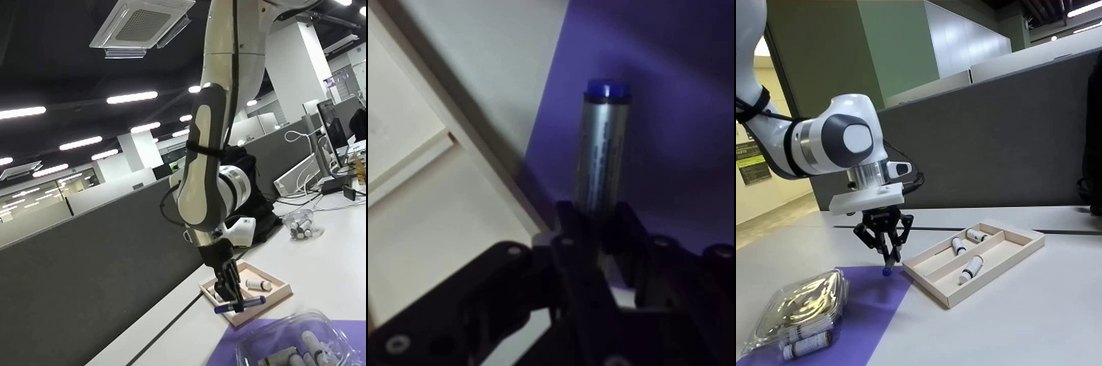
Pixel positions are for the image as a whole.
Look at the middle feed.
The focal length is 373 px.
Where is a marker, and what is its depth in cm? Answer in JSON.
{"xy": [601, 147], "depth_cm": 15.2}
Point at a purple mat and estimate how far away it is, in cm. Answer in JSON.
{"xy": [688, 172], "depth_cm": 22.2}
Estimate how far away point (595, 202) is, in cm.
15.9
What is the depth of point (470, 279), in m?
0.104
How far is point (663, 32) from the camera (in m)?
0.196
